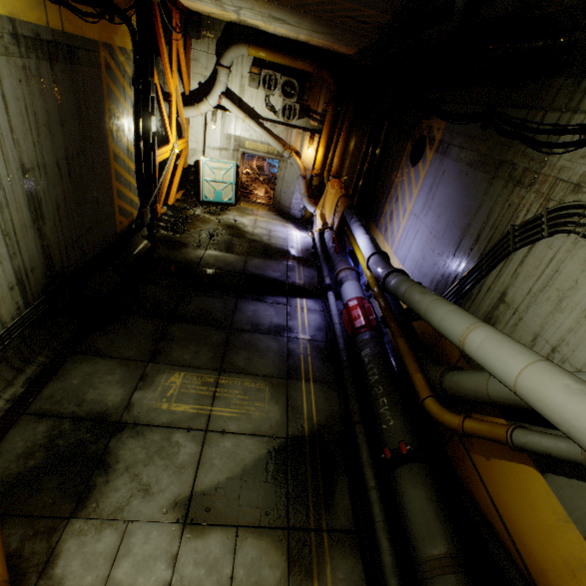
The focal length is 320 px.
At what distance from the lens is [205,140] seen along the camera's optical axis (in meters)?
15.6

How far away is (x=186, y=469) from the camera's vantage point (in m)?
5.12

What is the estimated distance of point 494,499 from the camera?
464cm

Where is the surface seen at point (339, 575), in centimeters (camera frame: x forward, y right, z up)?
(429, 66, -393)

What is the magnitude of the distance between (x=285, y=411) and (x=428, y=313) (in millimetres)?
3423

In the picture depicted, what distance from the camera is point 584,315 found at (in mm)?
3848

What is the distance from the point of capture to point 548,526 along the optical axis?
12.5ft

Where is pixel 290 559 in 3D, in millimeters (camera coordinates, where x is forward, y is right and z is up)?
(4347, -34, -3732)

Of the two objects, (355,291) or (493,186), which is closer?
(493,186)

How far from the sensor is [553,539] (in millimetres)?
3710

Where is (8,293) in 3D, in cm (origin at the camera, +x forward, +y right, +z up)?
(564, -487, -3)

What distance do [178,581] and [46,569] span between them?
156 cm

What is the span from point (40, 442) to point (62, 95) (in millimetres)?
6205

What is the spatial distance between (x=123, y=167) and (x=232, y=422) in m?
7.65

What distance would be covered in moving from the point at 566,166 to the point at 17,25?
27.4ft

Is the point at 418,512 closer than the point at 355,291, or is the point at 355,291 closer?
the point at 418,512

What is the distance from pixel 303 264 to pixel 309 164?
6.11 meters

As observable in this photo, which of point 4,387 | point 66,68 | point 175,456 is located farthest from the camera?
point 66,68

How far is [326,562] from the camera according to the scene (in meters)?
4.39

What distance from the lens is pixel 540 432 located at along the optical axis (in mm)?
3504

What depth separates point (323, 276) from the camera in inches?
450

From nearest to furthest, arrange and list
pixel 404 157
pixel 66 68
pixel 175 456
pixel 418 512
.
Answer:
1. pixel 418 512
2. pixel 175 456
3. pixel 66 68
4. pixel 404 157

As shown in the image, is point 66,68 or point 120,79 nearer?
point 66,68
